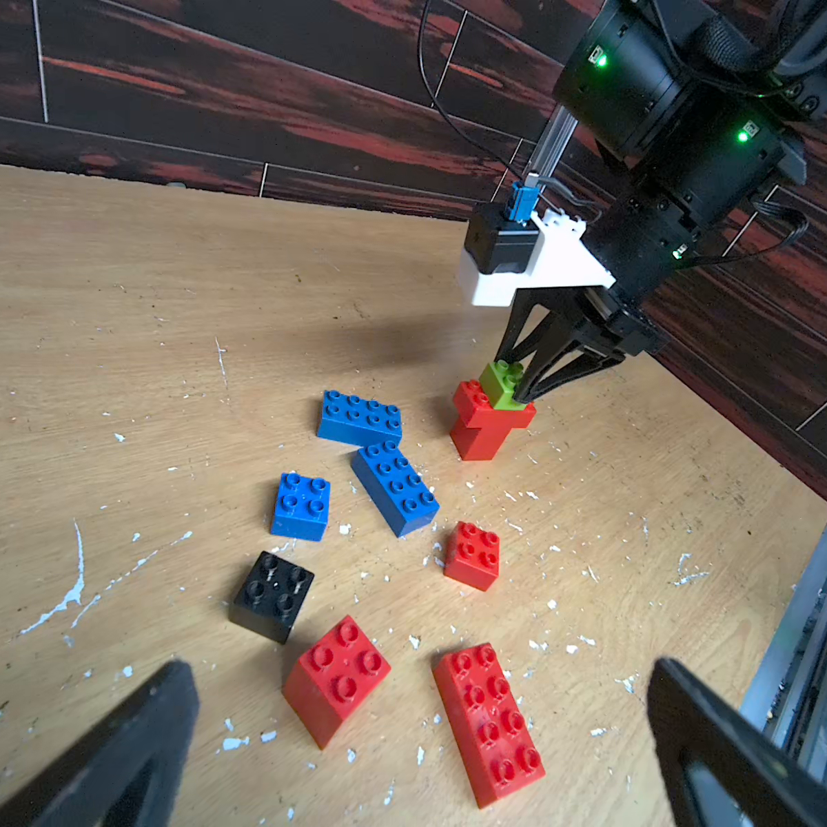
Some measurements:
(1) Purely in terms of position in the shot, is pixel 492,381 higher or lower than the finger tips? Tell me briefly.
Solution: In the shot, pixel 492,381 appears higher than the finger tips.
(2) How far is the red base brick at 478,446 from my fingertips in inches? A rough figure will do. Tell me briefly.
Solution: I estimate 12 inches.
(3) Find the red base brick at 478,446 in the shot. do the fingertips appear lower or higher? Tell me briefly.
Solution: In the shot, the fingertips appear lower than the red base brick at 478,446.
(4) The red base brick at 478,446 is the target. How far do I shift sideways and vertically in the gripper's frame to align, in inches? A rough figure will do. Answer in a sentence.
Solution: It's 2 inches right and 4 inches down in the gripper's frame.
